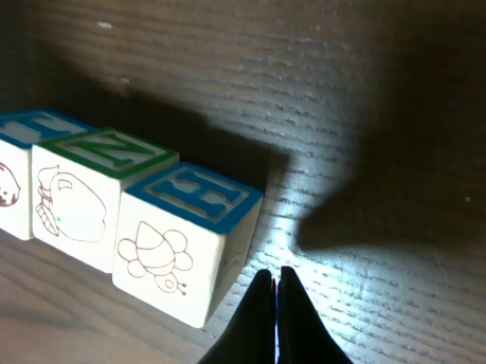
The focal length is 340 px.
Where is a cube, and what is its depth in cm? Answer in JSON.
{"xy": [93, 162], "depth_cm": 9.1}
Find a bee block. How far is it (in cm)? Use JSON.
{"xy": [190, 211], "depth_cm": 8.6}
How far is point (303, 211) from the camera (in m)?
0.102
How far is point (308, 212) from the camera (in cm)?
10.1
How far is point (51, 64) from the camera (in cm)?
11.7
